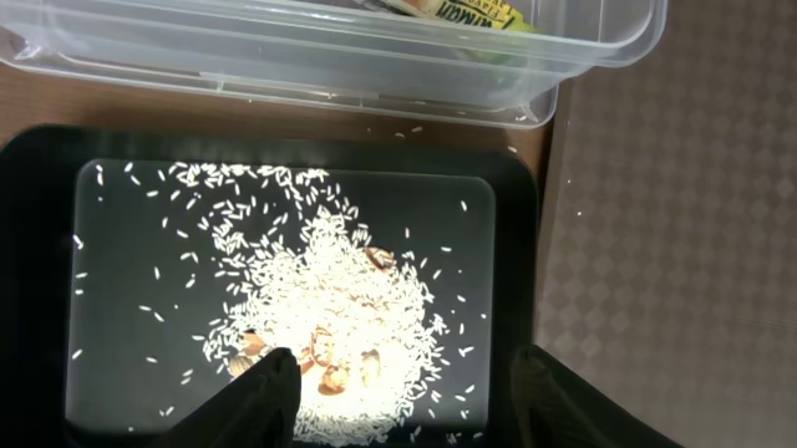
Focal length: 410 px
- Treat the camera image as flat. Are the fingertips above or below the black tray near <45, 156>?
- In the camera image, the fingertips are below the black tray near <45, 156>.
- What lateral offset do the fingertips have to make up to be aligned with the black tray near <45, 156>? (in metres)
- About 0.183 metres to the left.
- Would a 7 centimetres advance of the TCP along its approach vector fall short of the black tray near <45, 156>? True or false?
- true
